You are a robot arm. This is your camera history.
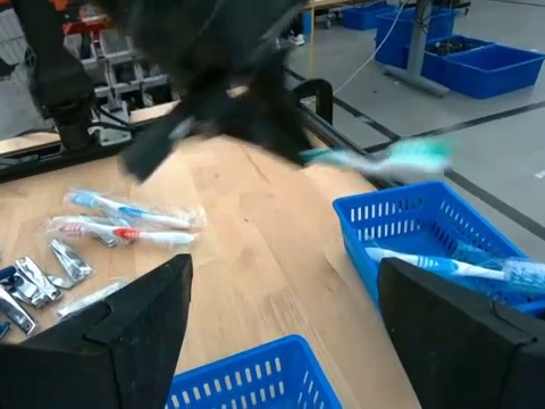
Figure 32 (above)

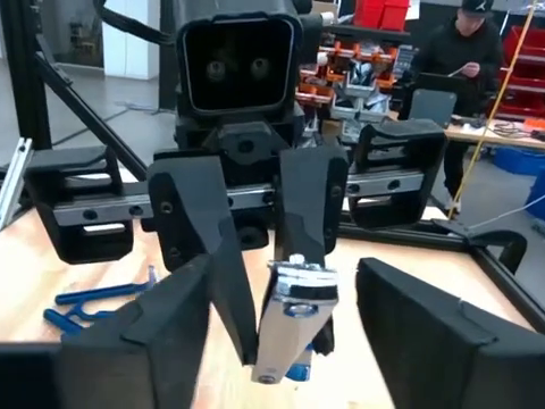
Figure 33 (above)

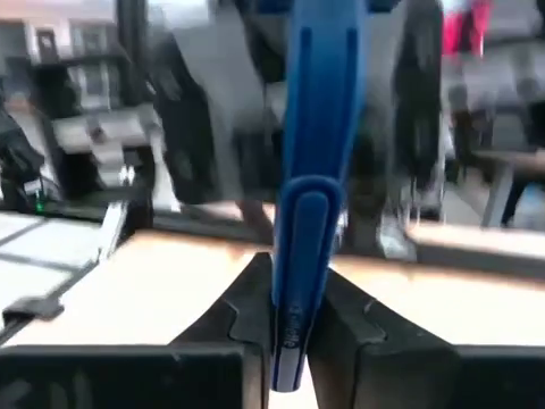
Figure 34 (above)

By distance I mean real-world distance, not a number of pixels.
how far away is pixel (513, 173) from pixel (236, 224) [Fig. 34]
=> 2.15 metres
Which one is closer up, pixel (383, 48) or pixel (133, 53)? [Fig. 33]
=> pixel (383, 48)
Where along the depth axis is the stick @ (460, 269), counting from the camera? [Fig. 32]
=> 0.30 metres
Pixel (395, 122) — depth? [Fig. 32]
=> 2.50 metres
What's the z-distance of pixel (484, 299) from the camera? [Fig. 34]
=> 0.50 metres
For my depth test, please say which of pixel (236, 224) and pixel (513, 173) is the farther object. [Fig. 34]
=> pixel (513, 173)
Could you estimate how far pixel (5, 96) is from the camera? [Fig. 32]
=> 3.49 metres
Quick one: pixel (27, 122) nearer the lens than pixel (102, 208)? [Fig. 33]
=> no
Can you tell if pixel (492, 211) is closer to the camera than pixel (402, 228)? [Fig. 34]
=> no
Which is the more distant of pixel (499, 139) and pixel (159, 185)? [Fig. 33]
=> pixel (499, 139)
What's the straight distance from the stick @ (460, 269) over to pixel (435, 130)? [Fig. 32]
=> 2.31 metres
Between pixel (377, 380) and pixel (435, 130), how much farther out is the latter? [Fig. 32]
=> 2.10 metres
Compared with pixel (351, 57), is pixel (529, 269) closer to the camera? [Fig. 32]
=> yes
